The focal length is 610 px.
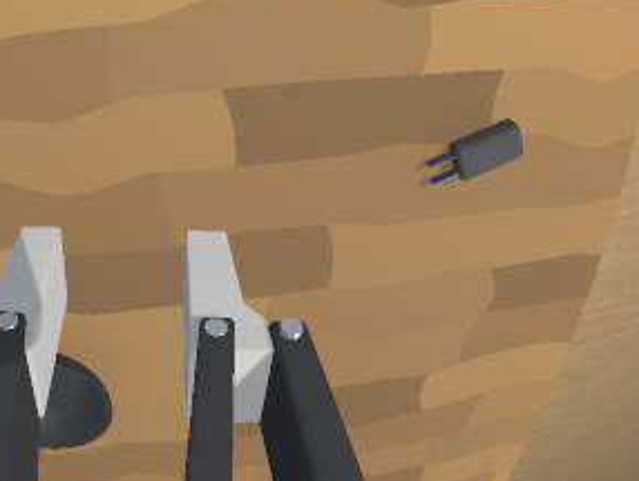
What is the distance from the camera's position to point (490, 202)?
0.391 meters

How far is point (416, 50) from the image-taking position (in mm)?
318

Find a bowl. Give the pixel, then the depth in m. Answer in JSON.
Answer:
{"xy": [74, 406], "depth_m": 0.404}

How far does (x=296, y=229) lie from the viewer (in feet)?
1.198

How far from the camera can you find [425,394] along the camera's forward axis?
0.491m

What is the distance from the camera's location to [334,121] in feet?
1.084

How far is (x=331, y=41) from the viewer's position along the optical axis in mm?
304

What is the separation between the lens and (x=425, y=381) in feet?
1.576

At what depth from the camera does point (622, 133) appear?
388 mm

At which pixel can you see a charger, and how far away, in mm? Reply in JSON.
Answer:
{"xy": [481, 151], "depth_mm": 346}
